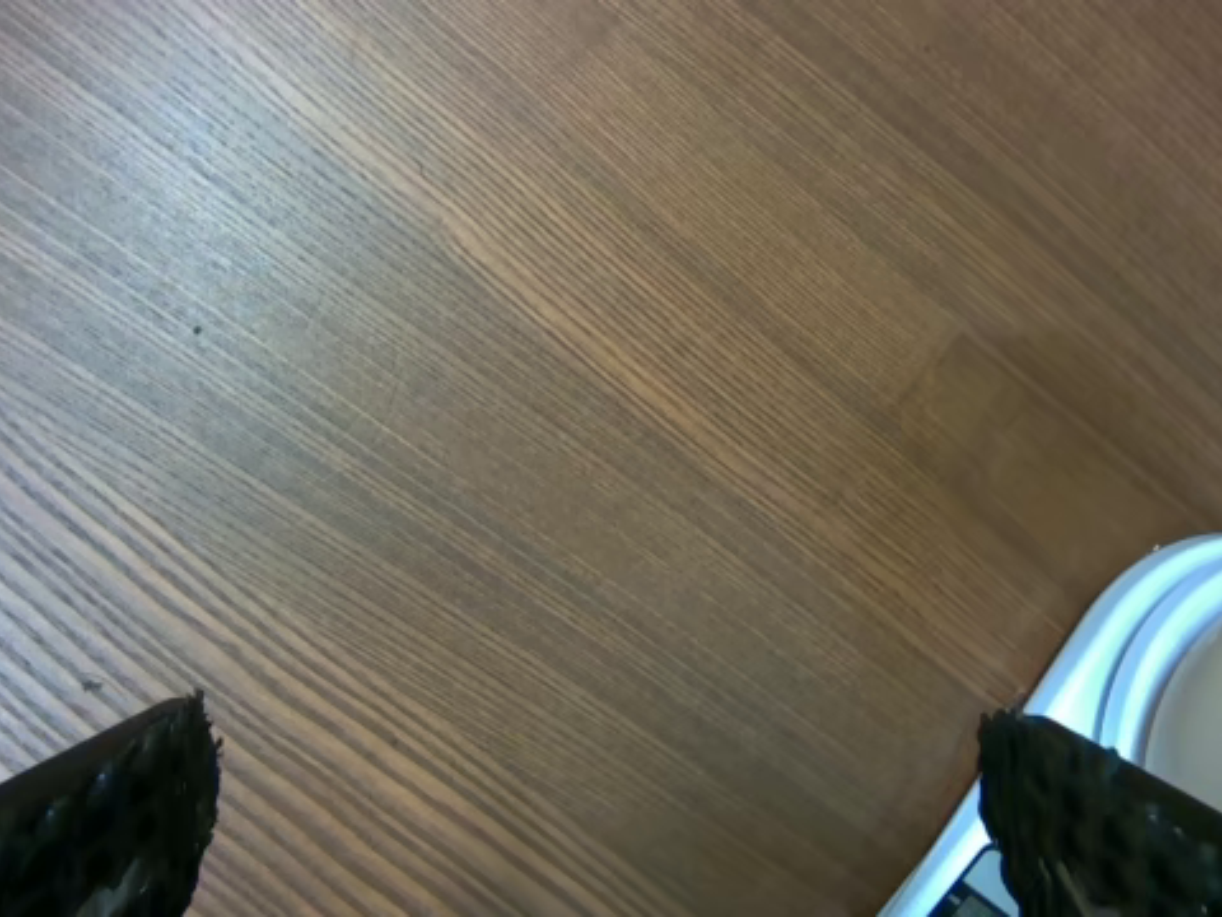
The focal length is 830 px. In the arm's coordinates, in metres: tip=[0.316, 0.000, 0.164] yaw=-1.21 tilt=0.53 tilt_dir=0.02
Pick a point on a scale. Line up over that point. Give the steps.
Scale: at (1190, 584)
Going straight down, the gripper lands at: (508, 588)
Gap right in the picture ~ 0.230 m
Gap up in the picture ~ 0.002 m
Picture right, in the arm's axes = (cos(yaw), sin(yaw)) = (cos(-1.21), sin(-1.21)) = (0.353, -0.936)
Picture up, in the arm's axes = (-sin(yaw), cos(yaw)) = (0.936, 0.353)
Move = gap right * picture right + gap up * picture up = 0.230 * (0.353, -0.936) + 0.002 * (0.936, 0.353) = (0.083, -0.215) m
Goal = tip + move = (0.316, 0.000) + (0.083, -0.215) = (0.399, -0.215) m
Distance to move = sqrt(0.083**2 + (-0.215)**2) = 0.230 m
Lined up to begin with (within 0.02 m)? 0.230 >= 0.02, so no
